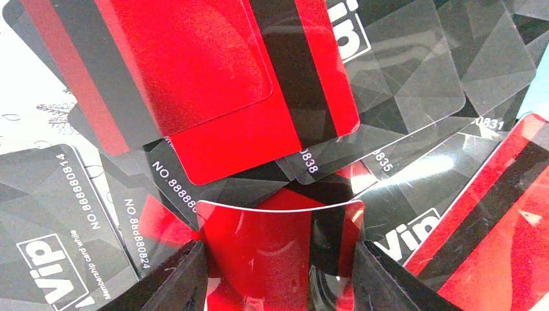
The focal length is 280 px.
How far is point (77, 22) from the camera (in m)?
0.075
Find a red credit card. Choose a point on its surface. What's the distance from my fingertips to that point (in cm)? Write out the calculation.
Where the fingertips would meet: pixel (281, 256), depth: about 9.5 cm
Red credit card: pixel (170, 65), depth: about 7.7 cm
Forward = object depth - fingertip depth = 7.7 - 9.5 = -1.8 cm
Right of the fingertips: about -3.1 cm
Down from the fingertips: about -5.9 cm
Distance = sqrt(forward^2 + right^2 + down^2) = sqrt((-1.8)^2 + (-3.1)^2 + (-5.9)^2) = 6.9 cm
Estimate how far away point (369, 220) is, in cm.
9.3
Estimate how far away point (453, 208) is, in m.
0.093
